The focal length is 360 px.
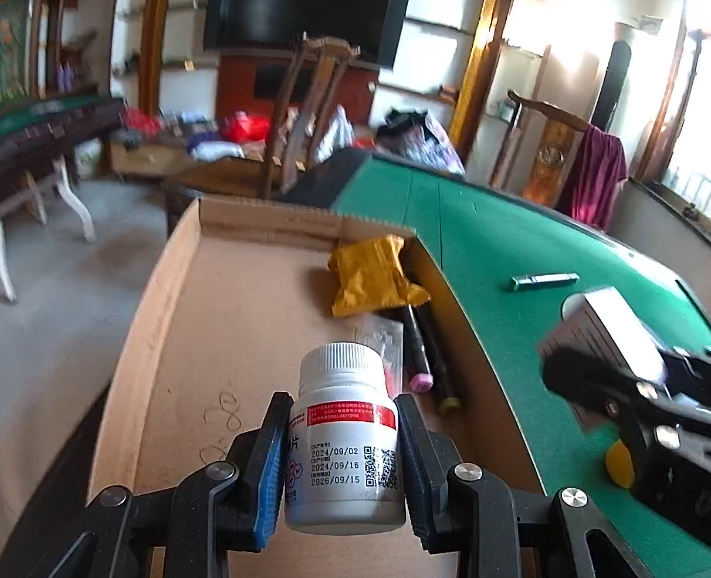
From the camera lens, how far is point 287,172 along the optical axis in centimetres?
112.4

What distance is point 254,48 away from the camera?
1853 millimetres

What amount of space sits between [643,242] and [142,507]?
2.203 meters

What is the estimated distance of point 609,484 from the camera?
0.190 m

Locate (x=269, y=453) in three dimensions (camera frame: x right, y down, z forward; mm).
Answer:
(-22, 42, 84)

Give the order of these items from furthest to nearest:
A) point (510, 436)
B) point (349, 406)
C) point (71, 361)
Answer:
point (71, 361)
point (510, 436)
point (349, 406)

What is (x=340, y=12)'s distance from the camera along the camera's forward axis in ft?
5.416

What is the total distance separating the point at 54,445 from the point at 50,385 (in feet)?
0.806

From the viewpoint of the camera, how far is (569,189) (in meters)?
1.184

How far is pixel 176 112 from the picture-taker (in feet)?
7.414

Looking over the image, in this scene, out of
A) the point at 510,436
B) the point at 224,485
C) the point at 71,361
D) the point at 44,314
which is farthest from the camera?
the point at 44,314

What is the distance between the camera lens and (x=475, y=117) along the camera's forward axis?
1.952 metres

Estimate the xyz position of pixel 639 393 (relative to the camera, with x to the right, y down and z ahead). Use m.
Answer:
(0.085, 0.029, 0.080)

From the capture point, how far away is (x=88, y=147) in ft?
6.599

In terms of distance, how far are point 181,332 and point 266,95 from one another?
94.07 inches

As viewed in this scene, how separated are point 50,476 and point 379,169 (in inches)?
24.60

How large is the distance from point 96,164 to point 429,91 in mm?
2442

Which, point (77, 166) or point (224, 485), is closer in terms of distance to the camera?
point (224, 485)

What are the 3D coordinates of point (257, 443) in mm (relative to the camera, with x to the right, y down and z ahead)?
(-26, 41, 87)

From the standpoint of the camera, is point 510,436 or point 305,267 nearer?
point 510,436

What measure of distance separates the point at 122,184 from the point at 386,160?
7.458ft

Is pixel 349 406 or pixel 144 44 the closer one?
pixel 349 406

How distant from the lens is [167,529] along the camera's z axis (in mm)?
58
